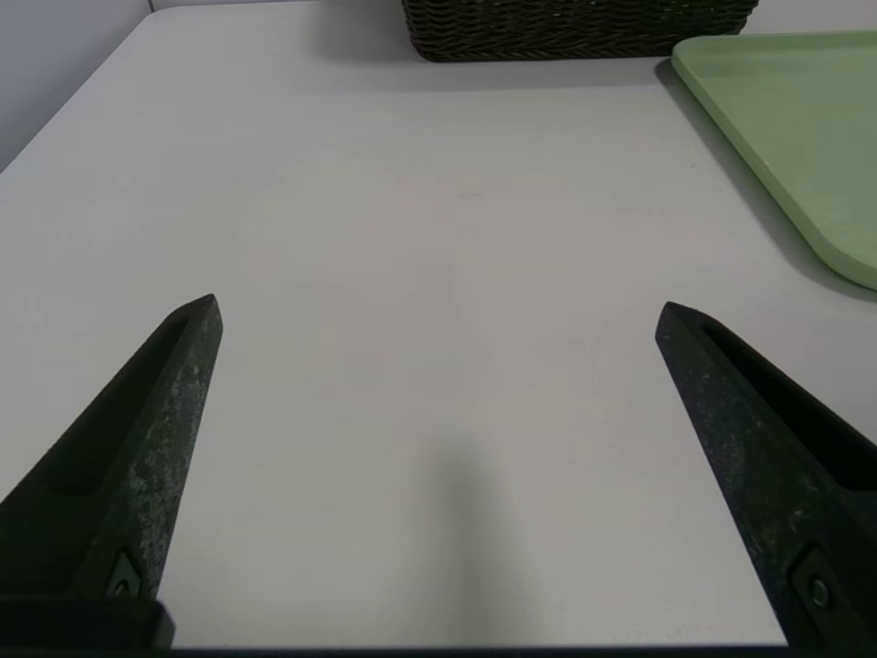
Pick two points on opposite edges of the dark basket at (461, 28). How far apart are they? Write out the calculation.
Actual size ≈ 23.0 cm
Edge pixels: (409, 30), (738, 30)
Size in pixels = 738 − 409 = 329 px
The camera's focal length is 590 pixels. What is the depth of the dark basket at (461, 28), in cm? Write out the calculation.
Depth = focal length × actual size / size in pixels = 590 × 23.0 / 329 = 41.2 cm
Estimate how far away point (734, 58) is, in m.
0.408
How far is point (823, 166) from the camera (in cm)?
30.7
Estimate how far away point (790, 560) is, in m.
0.082
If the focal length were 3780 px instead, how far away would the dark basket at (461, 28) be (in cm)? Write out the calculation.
Depth = focal length × actual size / size in pixels = 3780 × 23.0 / 329 = 264.3 cm
